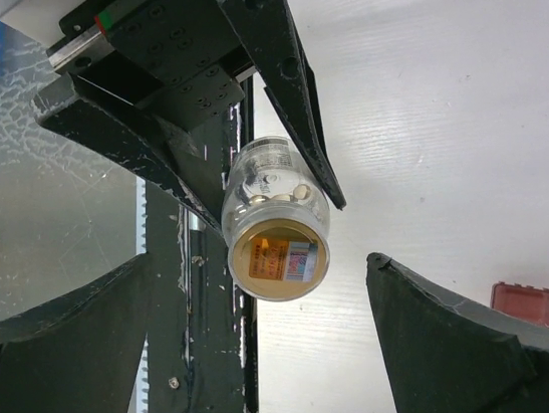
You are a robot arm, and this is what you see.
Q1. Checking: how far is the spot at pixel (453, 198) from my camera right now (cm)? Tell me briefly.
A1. The depth is 31.7cm.

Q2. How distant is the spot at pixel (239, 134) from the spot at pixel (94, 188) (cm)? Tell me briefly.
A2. I get 18.9cm.

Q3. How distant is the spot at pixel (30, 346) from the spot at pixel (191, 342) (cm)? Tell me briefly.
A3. Around 33.9cm.

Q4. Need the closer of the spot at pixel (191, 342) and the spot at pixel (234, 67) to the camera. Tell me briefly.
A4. The nearer one is the spot at pixel (234, 67).

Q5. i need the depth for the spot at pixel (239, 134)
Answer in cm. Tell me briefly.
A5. About 38.9cm.

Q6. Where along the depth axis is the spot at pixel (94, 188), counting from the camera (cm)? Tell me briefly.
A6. It's about 44.7cm away.

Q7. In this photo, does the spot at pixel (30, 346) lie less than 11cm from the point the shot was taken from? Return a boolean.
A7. True

